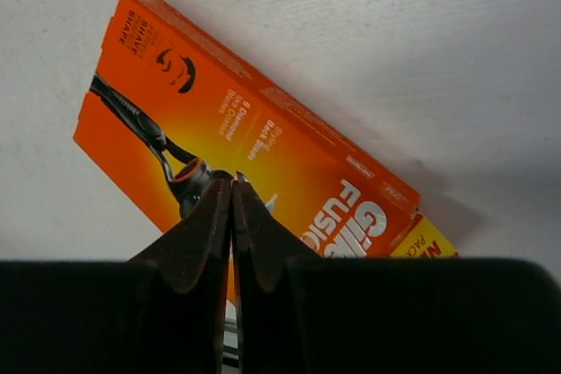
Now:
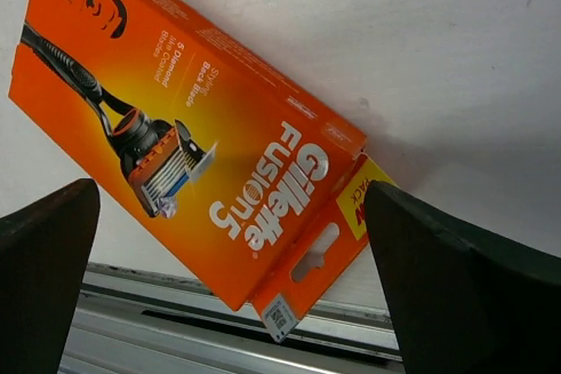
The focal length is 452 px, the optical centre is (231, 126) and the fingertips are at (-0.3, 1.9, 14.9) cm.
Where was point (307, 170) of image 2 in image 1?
[365, 226]
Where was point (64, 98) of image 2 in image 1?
[127, 144]
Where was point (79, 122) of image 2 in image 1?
[140, 167]
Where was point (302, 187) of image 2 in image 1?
[359, 241]
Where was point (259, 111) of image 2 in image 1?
[319, 168]
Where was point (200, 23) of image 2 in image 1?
[263, 82]
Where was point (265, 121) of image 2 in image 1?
[324, 178]
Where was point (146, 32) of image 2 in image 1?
[213, 90]
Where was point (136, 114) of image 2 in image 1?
[198, 164]
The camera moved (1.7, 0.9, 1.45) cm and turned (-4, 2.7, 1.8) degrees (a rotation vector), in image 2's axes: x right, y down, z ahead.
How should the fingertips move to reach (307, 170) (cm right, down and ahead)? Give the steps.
Same point in image 1: (365, 226)
Lens distortion: small
Without the rotation = (365, 226) rotated by (4, -2.7, -1.8) degrees = (343, 188)
Shift in x = 343 - 307 = 36 px
Pixels from centre = 343 - 231 = 112 px
Depth = (focal length * move right - pixels from centre * move ahead) / shift = (452 * 1.7 - 112 * 1.45) / 36 = (768.4 - 162.4) / 36 = 606 / 36 = 16.8 cm
Right of the camera = (x - centre x) * depth / focal length = (307 - 231) * 16.8 / 452 = 2.8 cm
Down from the camera = (y - centre y) * depth / focal length = (170 - 126) * 16.8 / 452 = 1.6 cm
Offset = (right, down, depth) - fingertips = (2.8, 1.6, 16.8) - (-0.3, 1.9, 14.9) = (3.1, -0.3, 1.9) cm
Between the fingers? maybe
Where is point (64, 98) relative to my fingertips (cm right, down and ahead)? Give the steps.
Same point in image 1: (127, 144)
Lens distortion: small
Without the rotation = (127, 144) rotated by (4, -2.7, -1.8) degrees = (105, 116)
Shift in x = 105 - 64 = 41 px
Pixels from centre = 105 - 231 = -126 px
Depth = (focal length * move right - pixels from centre * move ahead) / shift = (452 * 1.7 - (-126) * 1.45) / 41 = (768.4 - (-182.7)) / 41 = 951.1 / 41 = 23.2 cm
Right of the camera = (x - centre x) * depth / focal length = (64 - 231) * 23.2 / 452 = -8.6 cm
Down from the camera = (y - centre y) * depth / focal length = (98 - 126) * 23.2 / 452 = -1.4 cm
Offset = (right, down, depth) - fingertips = (-8.6, -1.4, 23.2) - (-0.3, 1.9, 14.9) = (-8.3, -3.3, 8.3) cm
Between the fingers? no
